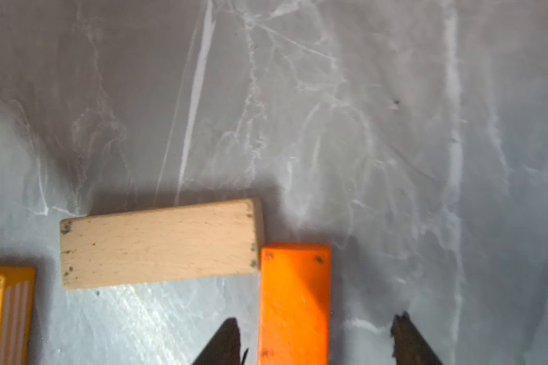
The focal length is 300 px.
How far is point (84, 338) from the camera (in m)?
0.146
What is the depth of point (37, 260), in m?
0.151
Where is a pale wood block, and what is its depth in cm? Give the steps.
Pixel: (194, 241)
Opposite edges: (61, 253), (263, 234)
Span in pixels = sqrt((263 - 61)**2 + (253 - 234)**2) = 203 px
Physical span ~ 9.1 cm
Distance = focal length * physical span / span in pixels = 300 * 9.1 / 203 = 13.4 cm
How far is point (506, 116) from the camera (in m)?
0.140
